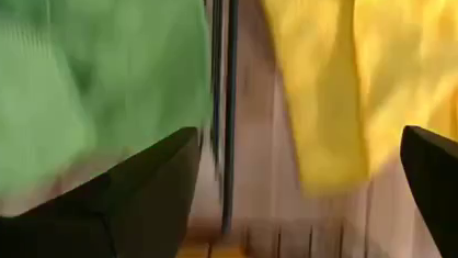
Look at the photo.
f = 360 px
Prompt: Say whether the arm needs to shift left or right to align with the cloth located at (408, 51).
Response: right

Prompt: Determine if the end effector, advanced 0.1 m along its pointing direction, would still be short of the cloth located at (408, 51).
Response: yep

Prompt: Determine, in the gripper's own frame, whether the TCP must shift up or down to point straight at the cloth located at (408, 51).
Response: down

